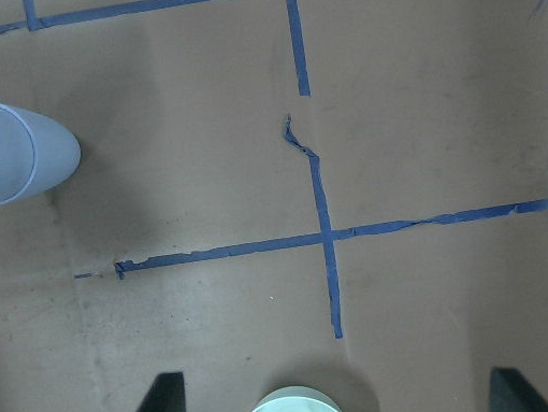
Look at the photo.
What depth does the camera see pixel x=231, y=311 at? Reply in plain English.
Answer: Roughly 48.8 cm from the viewpoint.
Give the depth of pixel x=191, y=145 relative to the camera. Reply in plain English.
Answer: The depth is 47.1 cm.
Tell me the distance from the viewpoint to pixel x=249, y=395. Reply in plain English.
Answer: Somewhere near 49.8 cm.
Tell me which of pixel x=190, y=274 and pixel x=155, y=395 sits nearer to the lens. Reply in plain English.
Answer: Looks like pixel x=155, y=395.
